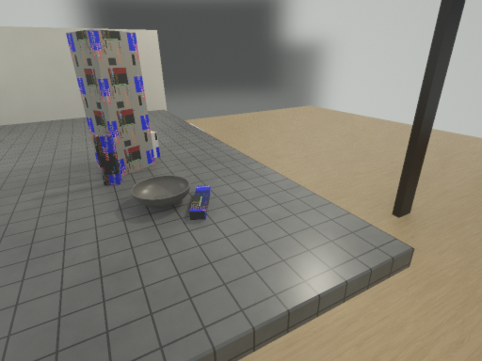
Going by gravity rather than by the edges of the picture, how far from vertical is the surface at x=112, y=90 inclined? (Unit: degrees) 0°.
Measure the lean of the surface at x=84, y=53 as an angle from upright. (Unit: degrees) 0°.
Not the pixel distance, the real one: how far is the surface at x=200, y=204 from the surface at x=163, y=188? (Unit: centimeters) 10.0 cm.
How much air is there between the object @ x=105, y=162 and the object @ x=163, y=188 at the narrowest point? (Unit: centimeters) 7.2 cm.
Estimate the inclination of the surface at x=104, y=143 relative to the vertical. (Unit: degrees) 0°.
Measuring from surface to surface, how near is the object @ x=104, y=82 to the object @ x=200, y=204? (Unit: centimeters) 17.1 cm.
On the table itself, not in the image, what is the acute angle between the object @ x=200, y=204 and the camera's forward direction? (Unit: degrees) 1°.
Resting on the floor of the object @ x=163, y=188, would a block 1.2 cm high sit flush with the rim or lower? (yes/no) Yes.
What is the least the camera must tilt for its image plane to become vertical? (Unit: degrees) 24°.
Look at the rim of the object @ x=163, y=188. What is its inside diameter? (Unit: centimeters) 8.4 cm.
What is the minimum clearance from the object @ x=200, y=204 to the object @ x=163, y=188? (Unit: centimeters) 0.9 cm.
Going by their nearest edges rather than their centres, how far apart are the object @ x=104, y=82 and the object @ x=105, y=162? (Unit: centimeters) 2.4 cm.
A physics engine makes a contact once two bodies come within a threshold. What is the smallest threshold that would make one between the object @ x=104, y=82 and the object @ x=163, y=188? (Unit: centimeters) 10.4 cm.
